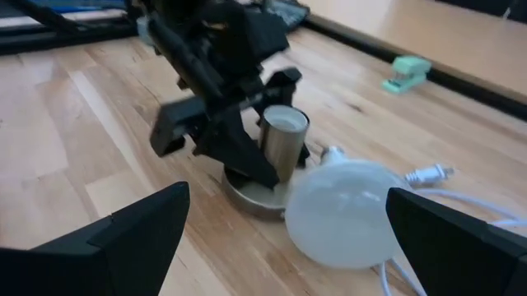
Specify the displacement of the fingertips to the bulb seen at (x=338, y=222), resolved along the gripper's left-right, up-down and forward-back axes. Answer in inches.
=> 1.6 right, 2.5 down and 2.6 forward
